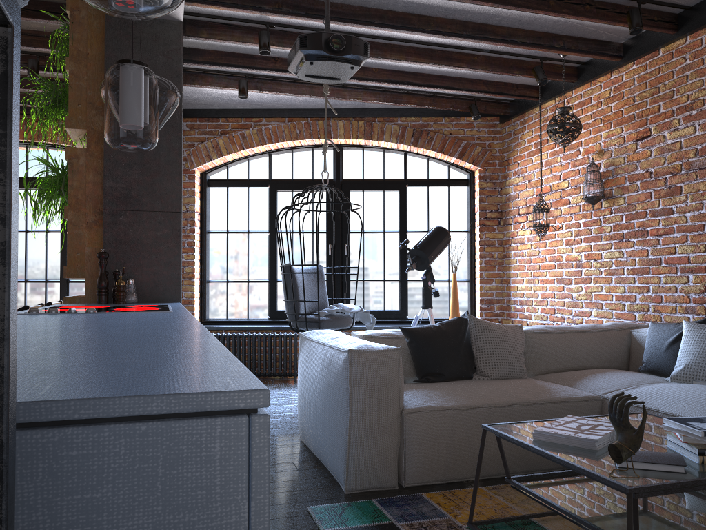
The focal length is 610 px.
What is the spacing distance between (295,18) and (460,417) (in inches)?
103

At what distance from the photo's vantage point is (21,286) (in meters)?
38.8

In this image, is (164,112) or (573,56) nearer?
(164,112)

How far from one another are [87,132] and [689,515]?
10.9 feet

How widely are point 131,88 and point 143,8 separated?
1.74 feet

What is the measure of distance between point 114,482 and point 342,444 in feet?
7.67

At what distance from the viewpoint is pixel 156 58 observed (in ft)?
11.1

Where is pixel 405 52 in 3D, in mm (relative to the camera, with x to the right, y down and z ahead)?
(395, -1623, 4580)

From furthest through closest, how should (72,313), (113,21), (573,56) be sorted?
1. (573,56)
2. (113,21)
3. (72,313)

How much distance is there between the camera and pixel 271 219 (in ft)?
21.3

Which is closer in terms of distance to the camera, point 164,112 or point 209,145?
point 164,112

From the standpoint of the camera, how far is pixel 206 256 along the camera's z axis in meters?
6.45

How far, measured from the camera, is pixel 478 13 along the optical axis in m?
4.05

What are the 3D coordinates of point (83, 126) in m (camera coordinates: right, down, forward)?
(-1.50, -0.79, 3.41)

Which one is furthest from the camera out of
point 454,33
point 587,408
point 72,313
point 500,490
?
point 454,33

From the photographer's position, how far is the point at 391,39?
444 cm

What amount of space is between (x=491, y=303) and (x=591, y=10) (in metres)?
3.08

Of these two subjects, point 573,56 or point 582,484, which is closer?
point 582,484

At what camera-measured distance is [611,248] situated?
4.72 meters

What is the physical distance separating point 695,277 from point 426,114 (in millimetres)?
3138

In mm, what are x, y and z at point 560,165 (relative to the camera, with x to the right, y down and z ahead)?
(1804, -896, 5323)

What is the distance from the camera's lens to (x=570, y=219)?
17.0 feet

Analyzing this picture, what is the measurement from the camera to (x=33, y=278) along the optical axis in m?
39.2
